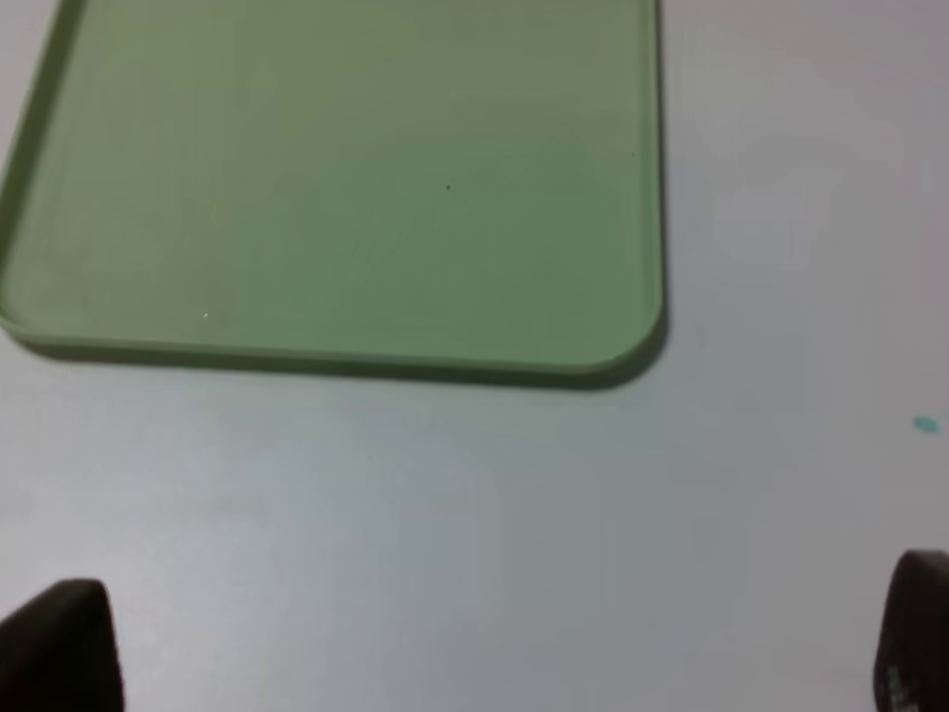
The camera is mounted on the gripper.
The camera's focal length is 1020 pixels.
Distance from the claw tips to the tray seen at column 395, row 176 is estimated at 12.4 inches.
